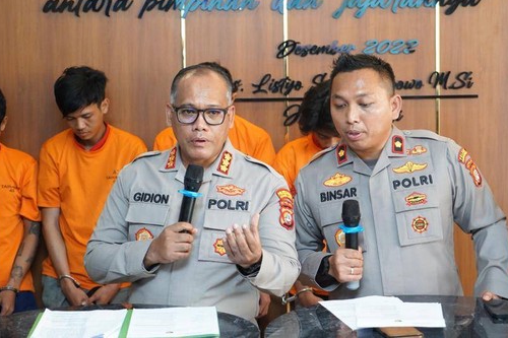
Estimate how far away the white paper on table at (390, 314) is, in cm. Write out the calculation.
Endpoints: (323, 307), (441, 304)
Actual size ≈ 36.1 cm
Size in the image = sqrt((441 - 323)^2 + (307 - 304)^2) = 118 px
Focal length ≈ 760 px
Depth = focal length * actual size / size in the image = 760 * 36.1 / 118 = 232.5 cm
